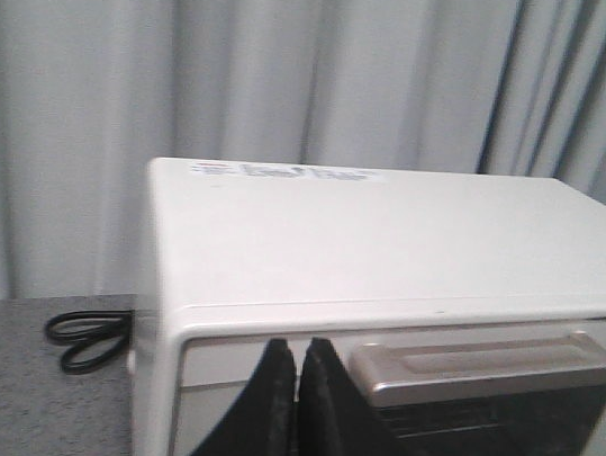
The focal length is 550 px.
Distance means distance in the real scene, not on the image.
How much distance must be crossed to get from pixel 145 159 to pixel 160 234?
26.1 centimetres

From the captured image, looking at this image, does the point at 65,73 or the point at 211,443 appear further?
the point at 65,73

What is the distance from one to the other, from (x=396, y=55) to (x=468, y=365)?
15.62 inches

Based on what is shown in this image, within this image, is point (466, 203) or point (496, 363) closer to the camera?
point (496, 363)

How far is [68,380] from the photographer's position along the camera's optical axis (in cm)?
46.4

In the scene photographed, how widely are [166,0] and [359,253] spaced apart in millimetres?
319

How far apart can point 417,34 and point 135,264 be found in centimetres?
37.2

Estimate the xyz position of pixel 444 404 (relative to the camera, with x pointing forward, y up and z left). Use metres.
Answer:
(0.245, -0.077, -0.062)

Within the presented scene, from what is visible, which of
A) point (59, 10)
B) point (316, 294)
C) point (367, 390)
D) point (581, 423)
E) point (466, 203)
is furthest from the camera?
point (59, 10)

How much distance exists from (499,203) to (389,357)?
0.700 feet

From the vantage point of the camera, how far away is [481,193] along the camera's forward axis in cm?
42.9

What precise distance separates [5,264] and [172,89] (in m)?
0.237

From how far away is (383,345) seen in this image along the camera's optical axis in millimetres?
252

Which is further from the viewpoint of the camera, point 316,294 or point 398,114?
point 398,114

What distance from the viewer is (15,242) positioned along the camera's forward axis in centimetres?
55.3

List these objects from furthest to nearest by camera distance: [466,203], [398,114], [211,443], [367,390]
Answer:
[398,114] → [466,203] → [367,390] → [211,443]

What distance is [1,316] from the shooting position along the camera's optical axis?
52.6 centimetres

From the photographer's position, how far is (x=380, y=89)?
0.580 m

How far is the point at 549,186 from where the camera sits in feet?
1.542

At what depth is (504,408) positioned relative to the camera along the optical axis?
25.9 centimetres

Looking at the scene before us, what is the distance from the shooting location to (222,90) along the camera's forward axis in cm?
55.8

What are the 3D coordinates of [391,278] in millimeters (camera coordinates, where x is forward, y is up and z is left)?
(278, -25, -44)

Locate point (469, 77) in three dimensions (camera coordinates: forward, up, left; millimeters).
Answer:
(631, 171, -189)
